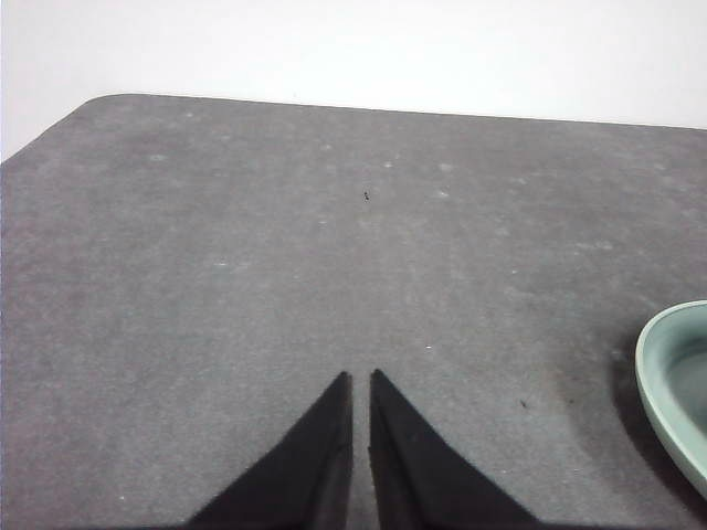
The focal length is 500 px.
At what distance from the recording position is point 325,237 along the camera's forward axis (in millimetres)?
405

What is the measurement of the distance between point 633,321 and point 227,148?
16.64 inches

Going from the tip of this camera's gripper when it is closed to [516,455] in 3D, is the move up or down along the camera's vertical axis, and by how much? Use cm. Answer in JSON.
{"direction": "down", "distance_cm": 6.3}

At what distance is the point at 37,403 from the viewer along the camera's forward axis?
25.0cm

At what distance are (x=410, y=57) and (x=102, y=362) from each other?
557 millimetres

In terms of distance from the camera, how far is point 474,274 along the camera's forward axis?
37.9 centimetres

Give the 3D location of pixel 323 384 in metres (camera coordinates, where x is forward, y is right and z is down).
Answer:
(0.275, -0.021, 0.065)

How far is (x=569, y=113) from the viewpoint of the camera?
73.0 cm

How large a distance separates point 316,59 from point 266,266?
0.41 meters

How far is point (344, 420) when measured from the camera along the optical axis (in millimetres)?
98

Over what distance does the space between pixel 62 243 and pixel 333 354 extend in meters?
0.23

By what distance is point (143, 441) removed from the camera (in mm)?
238

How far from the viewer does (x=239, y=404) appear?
0.26m

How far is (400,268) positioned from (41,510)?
0.834 feet

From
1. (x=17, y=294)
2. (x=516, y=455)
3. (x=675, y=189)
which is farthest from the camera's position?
(x=675, y=189)

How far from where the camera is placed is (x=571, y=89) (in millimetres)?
711

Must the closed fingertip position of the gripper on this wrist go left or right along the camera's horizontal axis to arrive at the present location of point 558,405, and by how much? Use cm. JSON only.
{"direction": "right", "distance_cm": 10.7}

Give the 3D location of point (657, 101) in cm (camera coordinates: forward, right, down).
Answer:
(73.0, 42.8, -23.9)

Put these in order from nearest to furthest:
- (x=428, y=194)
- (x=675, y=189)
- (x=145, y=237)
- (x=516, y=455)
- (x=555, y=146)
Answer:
1. (x=516, y=455)
2. (x=145, y=237)
3. (x=428, y=194)
4. (x=675, y=189)
5. (x=555, y=146)

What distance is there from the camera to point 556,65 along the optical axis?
0.69 metres

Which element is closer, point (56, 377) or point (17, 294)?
point (56, 377)

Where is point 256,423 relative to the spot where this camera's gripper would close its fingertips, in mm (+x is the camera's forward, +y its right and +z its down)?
(127, -53, 49)

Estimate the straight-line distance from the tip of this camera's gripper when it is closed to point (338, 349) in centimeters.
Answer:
17.7

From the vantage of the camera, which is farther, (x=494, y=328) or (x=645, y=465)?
(x=494, y=328)

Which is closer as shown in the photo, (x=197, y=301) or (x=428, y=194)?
(x=197, y=301)

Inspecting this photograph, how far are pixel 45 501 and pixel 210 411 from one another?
76 millimetres

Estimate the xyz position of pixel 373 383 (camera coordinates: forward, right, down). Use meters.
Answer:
(0.115, 0.003, 0.027)
